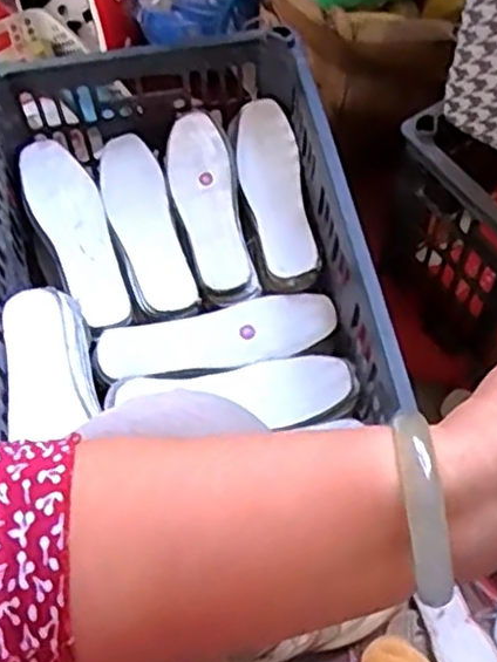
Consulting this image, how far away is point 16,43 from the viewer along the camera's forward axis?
3.741 ft

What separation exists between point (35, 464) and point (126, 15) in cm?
88.1

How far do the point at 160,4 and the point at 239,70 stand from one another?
222mm

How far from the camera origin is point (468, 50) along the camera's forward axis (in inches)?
26.21

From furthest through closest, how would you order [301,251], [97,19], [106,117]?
[97,19] > [106,117] > [301,251]

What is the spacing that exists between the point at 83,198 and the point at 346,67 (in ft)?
1.069

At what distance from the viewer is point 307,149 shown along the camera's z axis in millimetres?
799

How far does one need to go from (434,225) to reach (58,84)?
421 millimetres

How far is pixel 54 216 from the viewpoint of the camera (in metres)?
0.820

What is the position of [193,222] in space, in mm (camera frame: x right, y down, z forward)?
(-58, -115, 822)

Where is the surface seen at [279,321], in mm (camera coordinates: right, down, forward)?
(31, -9, 769)

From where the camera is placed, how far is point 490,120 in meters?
0.704

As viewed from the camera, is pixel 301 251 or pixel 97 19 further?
pixel 97 19

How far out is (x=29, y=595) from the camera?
283 mm

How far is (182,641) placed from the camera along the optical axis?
294 millimetres

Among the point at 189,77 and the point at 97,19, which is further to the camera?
the point at 97,19

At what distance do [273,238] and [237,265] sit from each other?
0.049m

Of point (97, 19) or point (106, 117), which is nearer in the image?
point (106, 117)

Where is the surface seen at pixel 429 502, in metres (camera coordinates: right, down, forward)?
(0.065, 0.062, 0.274)

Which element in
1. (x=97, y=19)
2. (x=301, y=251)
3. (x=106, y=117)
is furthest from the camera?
(x=97, y=19)

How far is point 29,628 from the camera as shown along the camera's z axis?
0.929ft

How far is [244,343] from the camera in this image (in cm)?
76.1

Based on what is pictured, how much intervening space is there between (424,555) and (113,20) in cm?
95.0
